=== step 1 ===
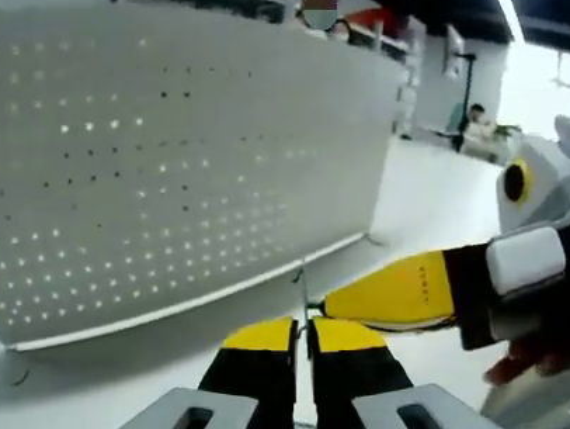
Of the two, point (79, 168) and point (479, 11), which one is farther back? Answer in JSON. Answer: {"result": "point (479, 11)"}
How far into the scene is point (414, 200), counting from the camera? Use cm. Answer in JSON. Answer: {"result_cm": 86.5}
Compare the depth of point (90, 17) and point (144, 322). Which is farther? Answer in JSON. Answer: {"result": "point (144, 322)"}
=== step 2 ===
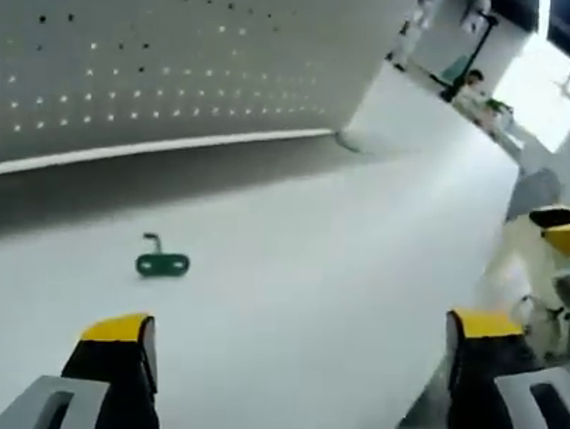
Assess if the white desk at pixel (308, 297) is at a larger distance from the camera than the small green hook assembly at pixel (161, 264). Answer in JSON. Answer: {"result": true}
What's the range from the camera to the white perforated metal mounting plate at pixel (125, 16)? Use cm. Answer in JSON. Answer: {"result_cm": 18.6}
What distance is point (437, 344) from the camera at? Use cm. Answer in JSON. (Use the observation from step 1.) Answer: {"result_cm": 35.3}
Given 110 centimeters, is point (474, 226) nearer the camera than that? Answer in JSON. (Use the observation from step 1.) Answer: {"result": true}
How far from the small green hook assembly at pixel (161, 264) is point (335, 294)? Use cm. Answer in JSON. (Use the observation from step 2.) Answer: {"result_cm": 16.2}
